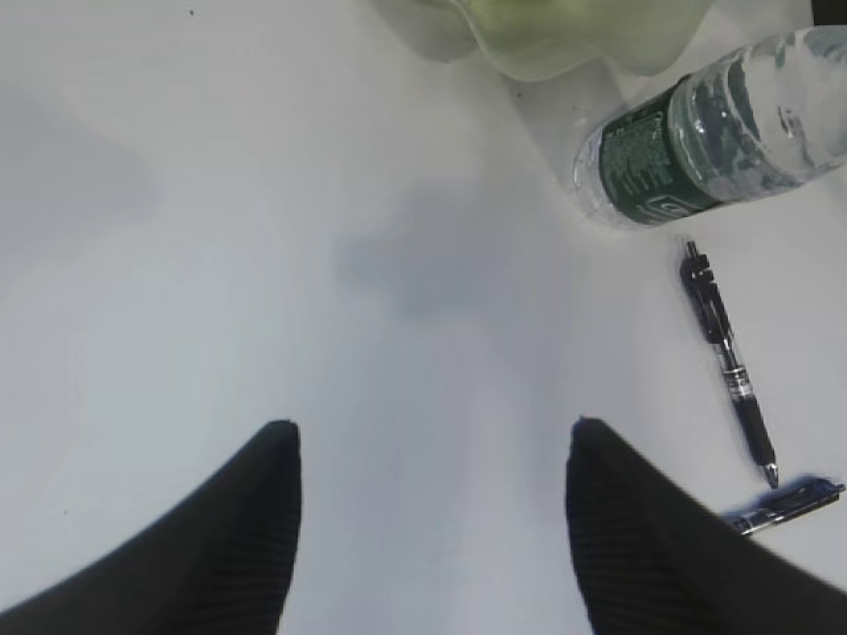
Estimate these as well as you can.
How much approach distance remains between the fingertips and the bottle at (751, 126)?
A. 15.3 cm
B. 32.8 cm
A. 15.3 cm
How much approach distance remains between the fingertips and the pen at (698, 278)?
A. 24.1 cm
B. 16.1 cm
A. 24.1 cm
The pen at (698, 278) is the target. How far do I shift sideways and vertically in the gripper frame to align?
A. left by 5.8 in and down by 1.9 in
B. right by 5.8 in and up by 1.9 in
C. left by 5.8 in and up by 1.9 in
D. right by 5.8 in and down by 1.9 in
D. right by 5.8 in and down by 1.9 in
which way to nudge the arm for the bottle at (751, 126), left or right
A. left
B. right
B. right
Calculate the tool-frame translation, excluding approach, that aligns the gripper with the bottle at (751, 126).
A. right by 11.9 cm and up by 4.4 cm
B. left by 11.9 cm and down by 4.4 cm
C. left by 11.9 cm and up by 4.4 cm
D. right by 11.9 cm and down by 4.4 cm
A. right by 11.9 cm and up by 4.4 cm
